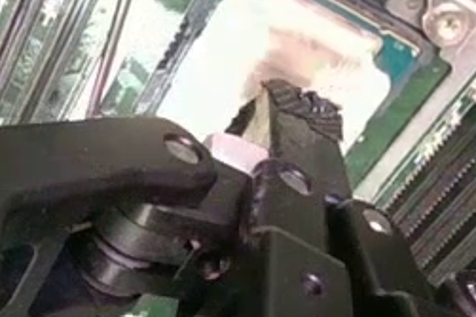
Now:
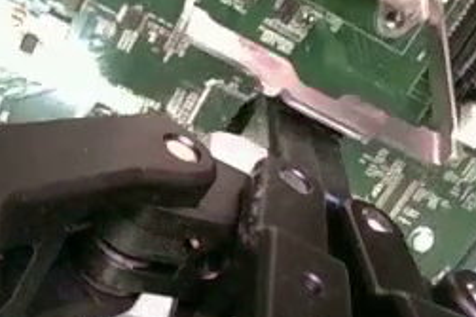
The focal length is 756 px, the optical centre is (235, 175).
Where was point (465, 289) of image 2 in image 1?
on the gripper
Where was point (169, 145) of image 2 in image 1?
on the gripper
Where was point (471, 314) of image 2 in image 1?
on the gripper
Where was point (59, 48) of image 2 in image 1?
out of view
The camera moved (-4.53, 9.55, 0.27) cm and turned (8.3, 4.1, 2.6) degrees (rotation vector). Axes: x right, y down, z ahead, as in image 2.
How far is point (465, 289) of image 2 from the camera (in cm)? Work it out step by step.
Match in image 1: it moves with the camera, so can't triangulate
Depth by eye ~ 12.1 cm
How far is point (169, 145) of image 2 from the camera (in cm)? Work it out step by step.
Match in image 1: it moves with the camera, so can't triangulate
Depth by eye ~ 11.3 cm
